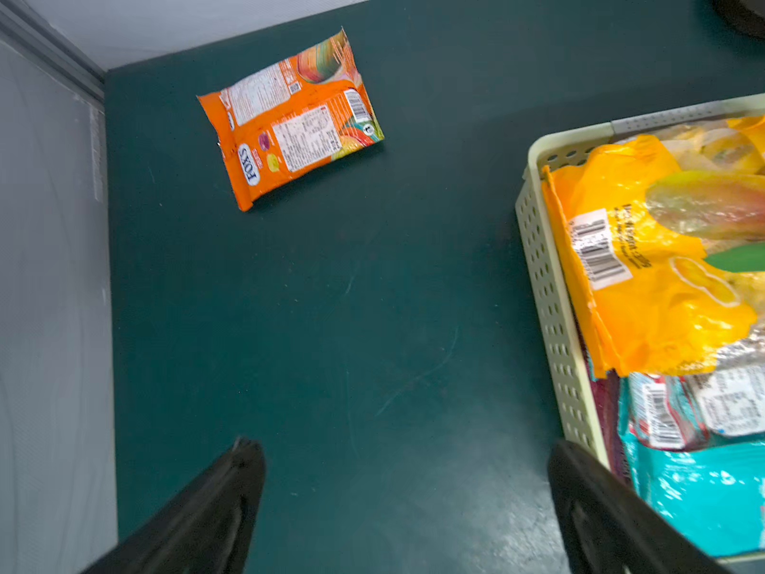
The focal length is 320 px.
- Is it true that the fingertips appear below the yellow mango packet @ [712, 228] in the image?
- Yes.
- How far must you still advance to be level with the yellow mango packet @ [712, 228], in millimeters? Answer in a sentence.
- Along where the gripper points, the separation between its tips and the yellow mango packet @ [712, 228] is 109 mm.
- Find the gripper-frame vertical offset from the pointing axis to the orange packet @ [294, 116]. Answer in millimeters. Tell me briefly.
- It's 77 mm up in the gripper's frame.
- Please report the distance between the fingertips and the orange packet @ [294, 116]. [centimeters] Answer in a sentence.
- From the fingertips, the distance to the orange packet @ [294, 116] comes to 32.7 cm.
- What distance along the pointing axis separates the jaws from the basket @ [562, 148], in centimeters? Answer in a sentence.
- Only counting the approach direction, the basket @ [562, 148] is forward of the fingertip plane by 19.3 cm.
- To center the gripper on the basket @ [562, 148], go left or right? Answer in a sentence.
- For alignment with the basket @ [562, 148], the direction of travel is right.
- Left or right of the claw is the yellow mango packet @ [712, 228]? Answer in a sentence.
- Relative to the gripper, the yellow mango packet @ [712, 228] is on the right.
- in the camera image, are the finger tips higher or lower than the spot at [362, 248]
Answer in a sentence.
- In the camera image, the finger tips appear lower than the spot at [362, 248].
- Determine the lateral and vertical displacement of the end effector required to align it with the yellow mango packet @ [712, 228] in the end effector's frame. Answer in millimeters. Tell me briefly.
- Shift 171 mm to the right and 30 mm up.
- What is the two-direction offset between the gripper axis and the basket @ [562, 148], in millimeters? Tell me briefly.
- Move 117 mm to the right and 60 mm up.
